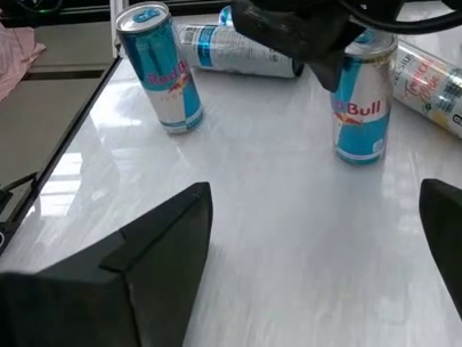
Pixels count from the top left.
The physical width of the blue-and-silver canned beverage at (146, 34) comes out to 48 mm.
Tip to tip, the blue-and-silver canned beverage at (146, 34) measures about 137 mm.
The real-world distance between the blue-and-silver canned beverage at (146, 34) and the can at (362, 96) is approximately 198 mm.
